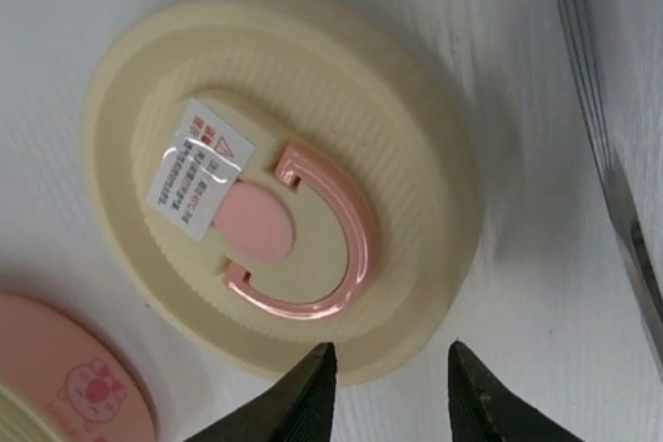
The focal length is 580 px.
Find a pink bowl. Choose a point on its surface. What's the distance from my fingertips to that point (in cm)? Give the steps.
Where the fingertips would meet: pixel (388, 349), depth ≈ 14.9 cm
Pink bowl: pixel (20, 340), depth ≈ 21.6 cm
Ahead = object depth - fingertip depth = 21.6 - 14.9 = 6.7 cm
Right of the fingertips ≈ -14.0 cm
Down from the fingertips ≈ 0.6 cm
Straight-line distance = √(ahead² + right² + down²) = √(6.7² + (-14.0)² + 0.6²) = 15.5 cm
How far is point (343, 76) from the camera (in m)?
0.133
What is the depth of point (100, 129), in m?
0.161
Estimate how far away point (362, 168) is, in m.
0.146
